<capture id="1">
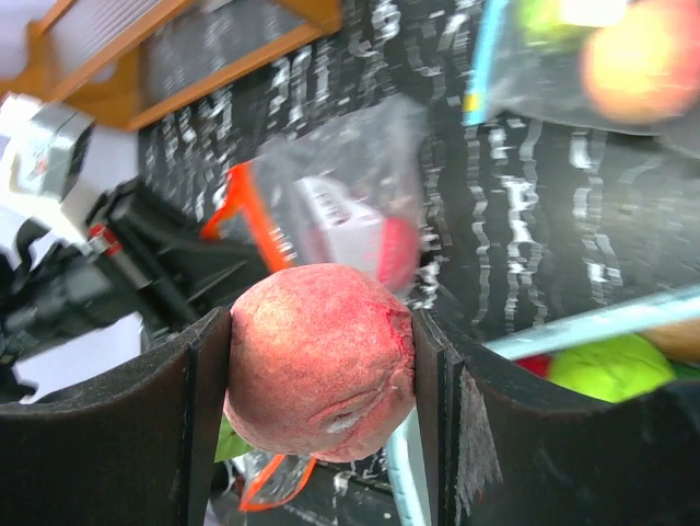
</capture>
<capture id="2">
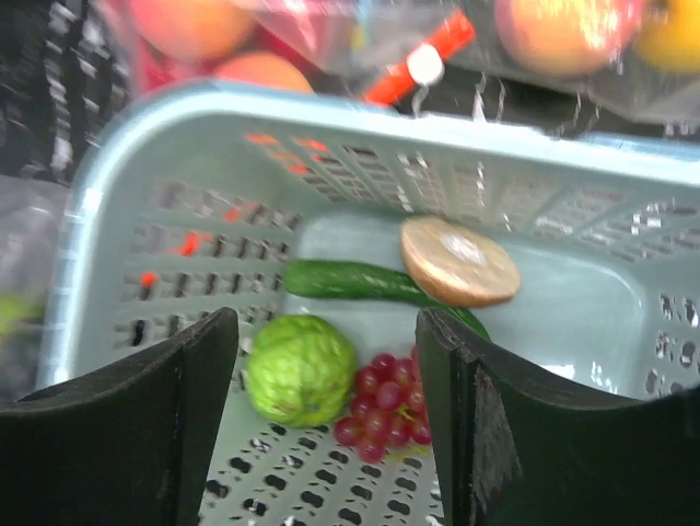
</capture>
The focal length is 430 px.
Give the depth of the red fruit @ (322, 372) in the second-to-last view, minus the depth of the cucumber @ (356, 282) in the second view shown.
-0.161 m
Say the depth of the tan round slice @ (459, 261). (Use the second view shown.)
roughly 0.240 m
